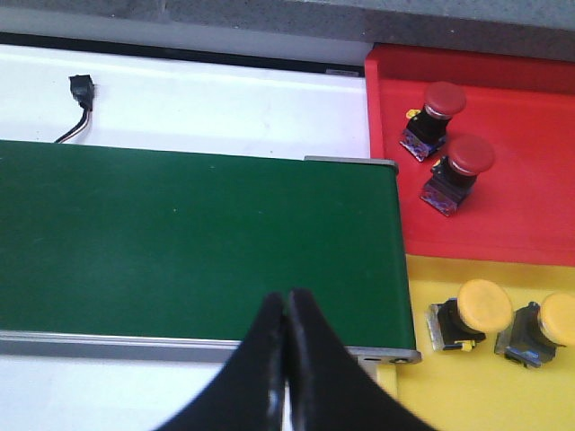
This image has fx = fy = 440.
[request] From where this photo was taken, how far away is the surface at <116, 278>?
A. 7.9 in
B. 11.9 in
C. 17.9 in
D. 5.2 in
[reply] B.
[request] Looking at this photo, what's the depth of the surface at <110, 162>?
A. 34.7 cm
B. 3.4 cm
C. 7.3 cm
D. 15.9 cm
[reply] A.
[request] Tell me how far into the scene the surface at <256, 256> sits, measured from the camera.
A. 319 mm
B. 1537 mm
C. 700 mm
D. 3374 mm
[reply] A.
